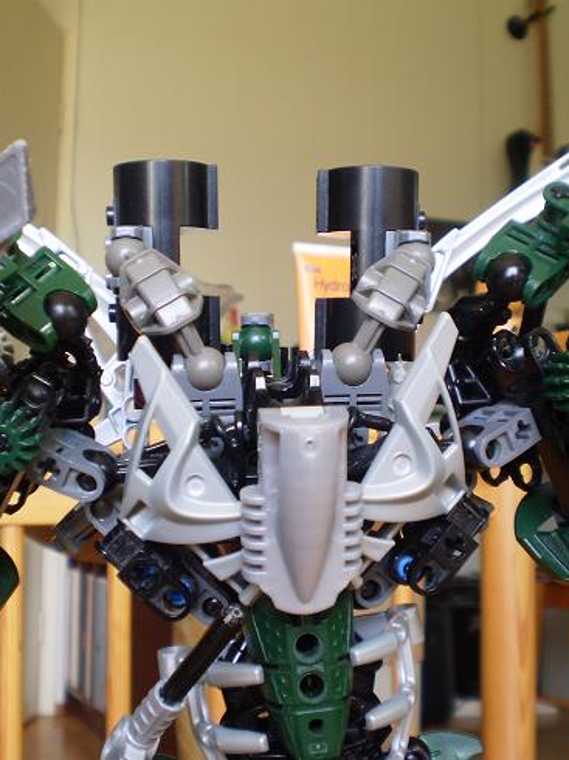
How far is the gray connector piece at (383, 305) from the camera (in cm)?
26.2
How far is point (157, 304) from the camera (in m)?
0.251
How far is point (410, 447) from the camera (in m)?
0.228
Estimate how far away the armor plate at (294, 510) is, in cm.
22.4
